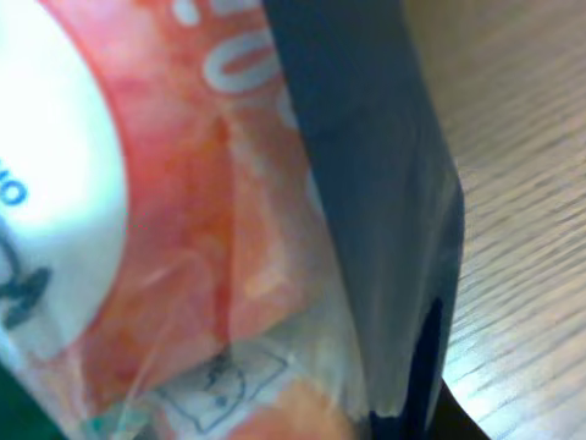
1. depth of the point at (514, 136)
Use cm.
11.0 centimeters
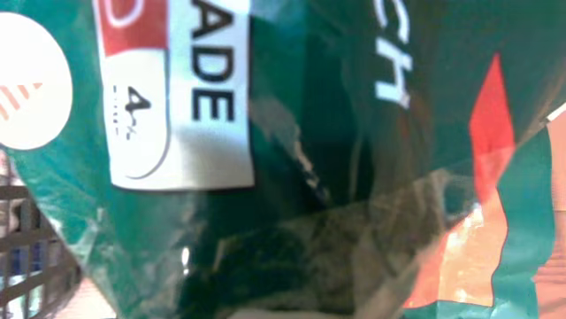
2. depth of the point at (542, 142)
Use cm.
41.6 centimeters
